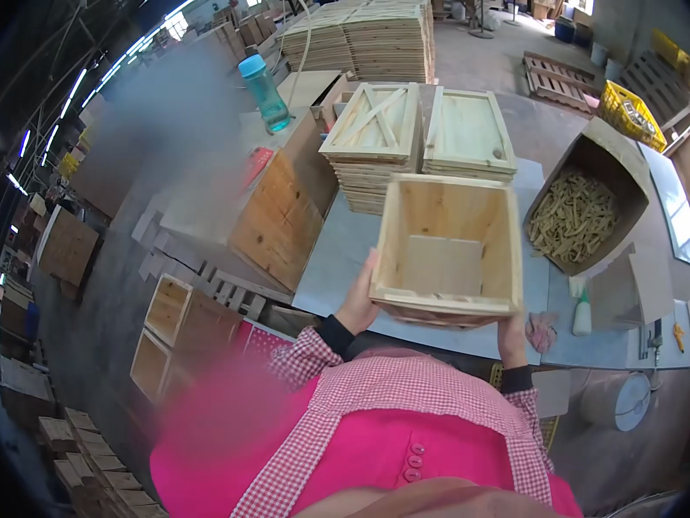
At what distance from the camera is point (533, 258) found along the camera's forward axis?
0.70 metres

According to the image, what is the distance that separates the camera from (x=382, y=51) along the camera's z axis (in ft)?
4.04

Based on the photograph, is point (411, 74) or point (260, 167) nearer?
point (260, 167)

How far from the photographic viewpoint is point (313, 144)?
793 mm

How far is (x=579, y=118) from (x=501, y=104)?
1.823 feet

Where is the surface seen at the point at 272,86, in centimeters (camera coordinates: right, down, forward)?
(-21.0, -47.8, 61.0)

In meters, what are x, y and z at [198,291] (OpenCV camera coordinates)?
(-0.557, 0.129, 0.896)

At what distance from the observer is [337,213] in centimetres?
94.9

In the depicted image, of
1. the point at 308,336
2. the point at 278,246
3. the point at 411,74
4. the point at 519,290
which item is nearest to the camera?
the point at 519,290

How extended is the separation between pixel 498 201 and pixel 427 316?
0.28 m

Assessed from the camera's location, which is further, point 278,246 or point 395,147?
point 278,246

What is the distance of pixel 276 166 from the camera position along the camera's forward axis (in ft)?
2.11

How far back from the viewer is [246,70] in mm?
507

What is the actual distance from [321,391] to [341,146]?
597mm

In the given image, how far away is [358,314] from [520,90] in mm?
2955

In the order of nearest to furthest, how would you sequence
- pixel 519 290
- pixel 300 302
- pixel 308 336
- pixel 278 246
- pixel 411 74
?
pixel 519 290 → pixel 308 336 → pixel 278 246 → pixel 300 302 → pixel 411 74

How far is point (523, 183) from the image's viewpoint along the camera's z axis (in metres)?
0.84

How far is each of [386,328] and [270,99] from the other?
0.72 metres

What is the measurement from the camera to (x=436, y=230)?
1.922 feet

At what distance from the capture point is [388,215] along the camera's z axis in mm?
447

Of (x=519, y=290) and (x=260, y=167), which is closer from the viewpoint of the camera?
(x=519, y=290)

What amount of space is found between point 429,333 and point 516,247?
1.348 feet

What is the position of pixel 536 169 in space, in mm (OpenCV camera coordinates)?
(778, -359, 833)
